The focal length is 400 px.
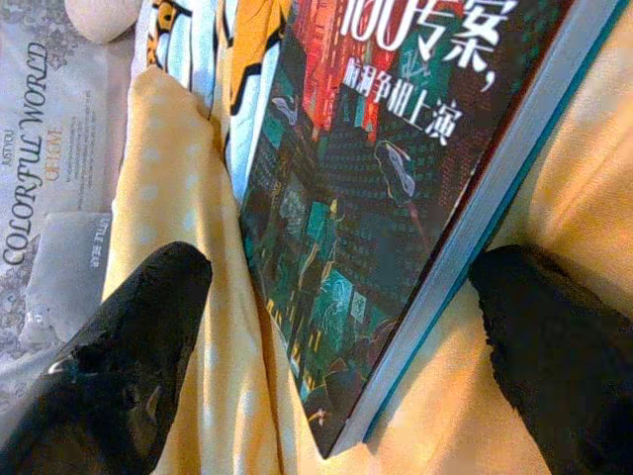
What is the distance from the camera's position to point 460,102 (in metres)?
0.080

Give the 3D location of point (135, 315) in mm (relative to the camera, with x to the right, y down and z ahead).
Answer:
(-31, 14, 68)

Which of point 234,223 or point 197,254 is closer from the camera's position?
point 197,254

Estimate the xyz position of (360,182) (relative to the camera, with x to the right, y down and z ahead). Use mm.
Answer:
(11, -14, 111)

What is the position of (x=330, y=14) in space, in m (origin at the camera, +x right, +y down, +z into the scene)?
(0.003, -0.071, 0.129)

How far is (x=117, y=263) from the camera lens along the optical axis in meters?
0.216

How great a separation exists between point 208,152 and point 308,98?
0.454 ft

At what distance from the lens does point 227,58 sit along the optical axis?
0.249 m

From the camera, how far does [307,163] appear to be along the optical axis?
14.8cm

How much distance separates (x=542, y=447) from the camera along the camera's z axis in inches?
2.90

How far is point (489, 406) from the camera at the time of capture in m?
0.100

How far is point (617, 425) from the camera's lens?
0.058 metres

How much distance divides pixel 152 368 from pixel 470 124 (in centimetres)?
7.3

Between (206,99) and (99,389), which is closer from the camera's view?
(99,389)

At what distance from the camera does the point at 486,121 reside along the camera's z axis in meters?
0.075

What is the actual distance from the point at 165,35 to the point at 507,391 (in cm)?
48.3

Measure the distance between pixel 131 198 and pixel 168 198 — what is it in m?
0.022

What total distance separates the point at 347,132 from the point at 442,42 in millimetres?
40

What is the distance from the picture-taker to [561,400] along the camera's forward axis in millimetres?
67

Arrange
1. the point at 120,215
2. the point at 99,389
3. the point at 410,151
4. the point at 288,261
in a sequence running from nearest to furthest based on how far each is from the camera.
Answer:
1. the point at 99,389
2. the point at 410,151
3. the point at 288,261
4. the point at 120,215

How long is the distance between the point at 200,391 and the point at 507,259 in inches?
6.15

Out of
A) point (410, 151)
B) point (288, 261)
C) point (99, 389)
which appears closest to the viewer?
point (99, 389)

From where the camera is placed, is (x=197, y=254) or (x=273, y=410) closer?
(x=197, y=254)
